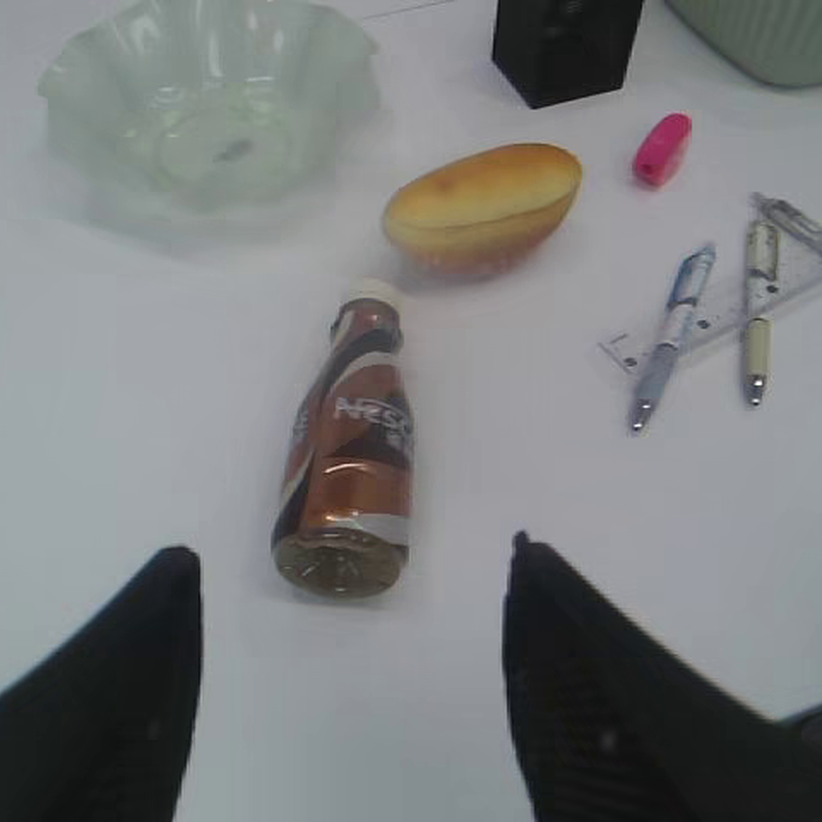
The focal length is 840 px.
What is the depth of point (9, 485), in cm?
41.2
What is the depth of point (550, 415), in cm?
42.7
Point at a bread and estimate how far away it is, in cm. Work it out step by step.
Pixel: (482, 209)
Edges: (392, 243), (579, 180)
Apparent size = √((579 − 392)² + (243 − 180)²) = 197 px
True size ≈ 10.8 cm
Depth = focal length × true size / apparent size = 840 × 10.8 / 197 = 46.1 cm
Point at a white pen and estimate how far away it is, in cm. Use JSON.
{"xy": [778, 213], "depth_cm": 50.6}
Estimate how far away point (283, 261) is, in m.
0.505
